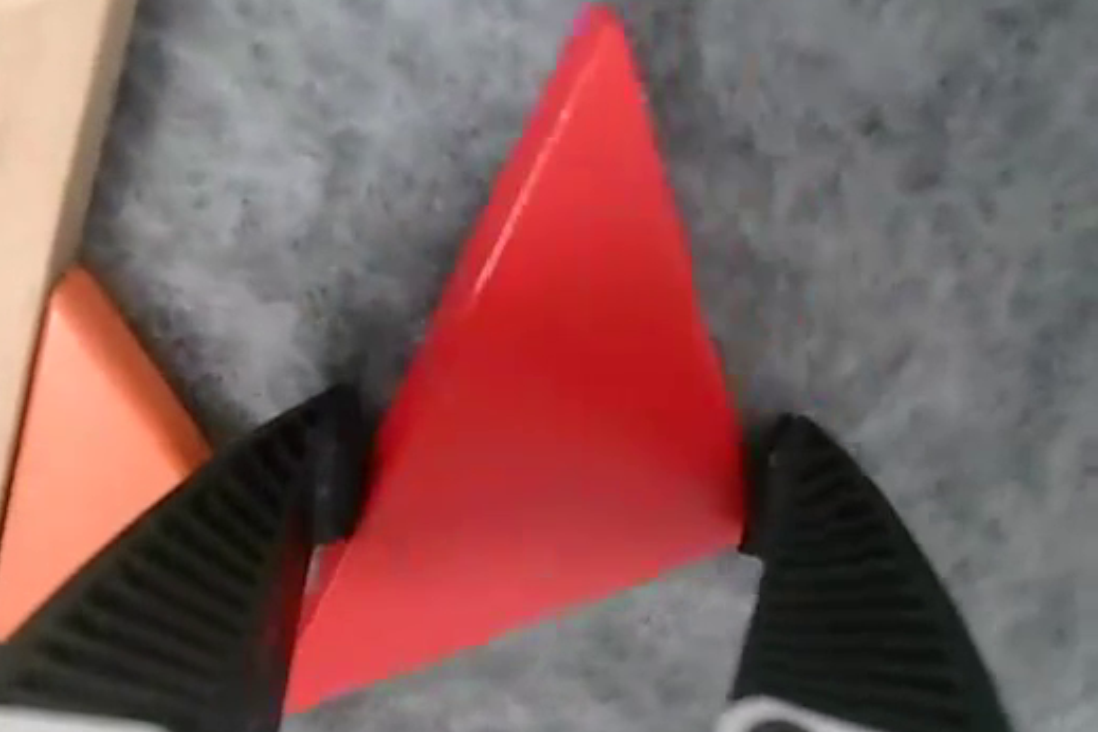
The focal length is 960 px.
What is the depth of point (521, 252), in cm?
9.9
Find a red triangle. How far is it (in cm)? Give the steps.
Pixel: (559, 464)
Edge pixels: (422, 347), (742, 496)
Size in the image = √((742 − 422)² + (496 − 347)²) = 353 px
Actual size ≈ 4.3 cm
Distance = focal length × actual size ÷ size in the image = 960 × 4.3 ÷ 353 = 11.7 cm
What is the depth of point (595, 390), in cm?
10.7
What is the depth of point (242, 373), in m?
0.118
